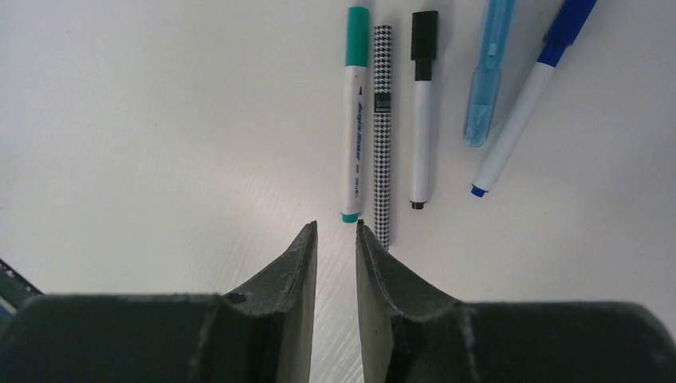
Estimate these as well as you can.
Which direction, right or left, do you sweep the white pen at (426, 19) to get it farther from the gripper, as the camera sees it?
right

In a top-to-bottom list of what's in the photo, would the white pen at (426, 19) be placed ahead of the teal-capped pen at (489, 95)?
yes

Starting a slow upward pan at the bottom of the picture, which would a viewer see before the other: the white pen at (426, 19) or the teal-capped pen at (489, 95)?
the teal-capped pen

